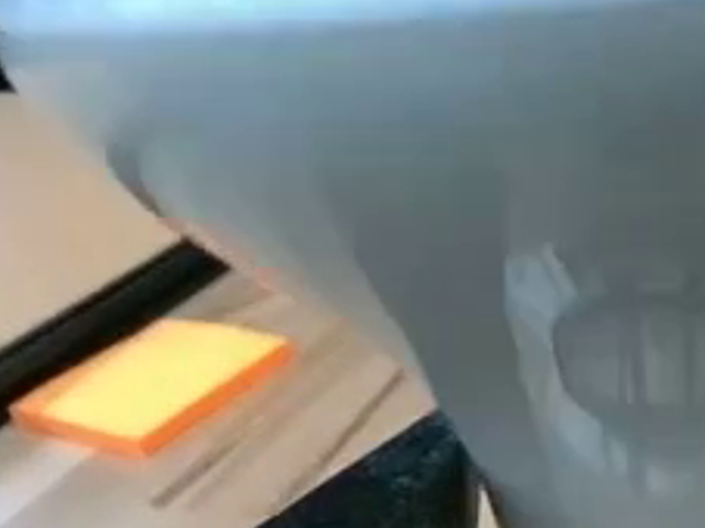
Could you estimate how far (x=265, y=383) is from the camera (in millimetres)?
397

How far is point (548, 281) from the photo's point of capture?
67 mm

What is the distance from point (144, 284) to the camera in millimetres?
482

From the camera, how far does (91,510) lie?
341mm

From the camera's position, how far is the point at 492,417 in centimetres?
8.0

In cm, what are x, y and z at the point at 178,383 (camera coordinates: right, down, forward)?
(-6.3, 4.6, 40.1)

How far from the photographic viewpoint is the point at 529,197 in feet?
0.21

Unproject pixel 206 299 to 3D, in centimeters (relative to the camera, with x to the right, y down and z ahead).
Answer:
(-6.5, 1.7, 49.1)

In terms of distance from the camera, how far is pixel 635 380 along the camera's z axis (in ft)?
0.23

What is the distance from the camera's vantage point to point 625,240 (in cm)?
6.4

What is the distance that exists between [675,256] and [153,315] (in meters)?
0.43

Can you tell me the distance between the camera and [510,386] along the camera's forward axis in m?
0.08

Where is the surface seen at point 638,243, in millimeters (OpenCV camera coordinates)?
(19, -1, 64)
